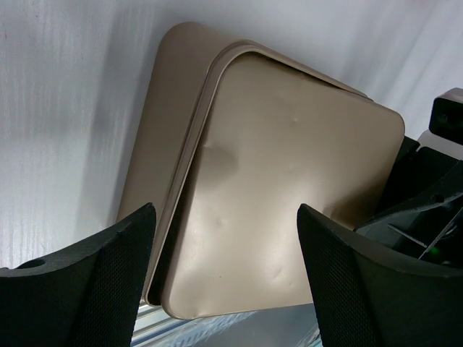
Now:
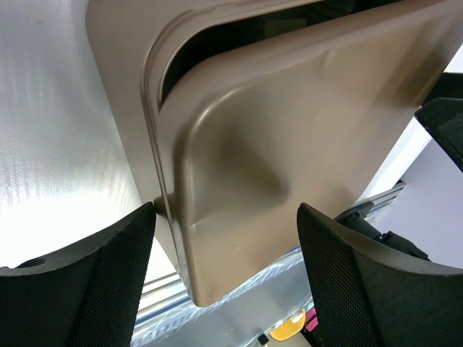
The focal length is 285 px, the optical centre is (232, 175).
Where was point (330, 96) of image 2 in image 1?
[304, 140]
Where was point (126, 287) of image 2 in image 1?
on the gripper
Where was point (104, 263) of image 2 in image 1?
on the gripper
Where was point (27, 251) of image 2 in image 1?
hidden
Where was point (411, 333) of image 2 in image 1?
on the gripper
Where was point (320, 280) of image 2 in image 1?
on the gripper
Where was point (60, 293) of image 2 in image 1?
on the gripper
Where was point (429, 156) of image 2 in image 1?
hidden
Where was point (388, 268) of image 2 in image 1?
on the gripper
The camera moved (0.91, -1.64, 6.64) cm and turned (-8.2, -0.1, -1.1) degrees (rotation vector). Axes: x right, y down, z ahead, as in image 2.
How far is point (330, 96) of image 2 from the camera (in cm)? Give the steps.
Match in image 1: (304, 140)
Lens distortion: small
Corrected for the turn = (304, 140) rotated by (8.2, 0.1, 1.1) degrees = (308, 99)
Shift in x = 308 - 330 = -22 px
Pixels from centre = 308 - 232 = 76 px
Depth = (focal length × move right - pixels from centre × move ahead) / shift = (285 × 0.91 - 76 × 6.64) / (-22) = (259.35 - 504.64) / (-22) = -245.29 / (-22) = 11.1 cm
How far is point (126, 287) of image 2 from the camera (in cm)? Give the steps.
Match in image 1: it moves with the camera, so can't triangulate
Depth ≈ 10.4 cm
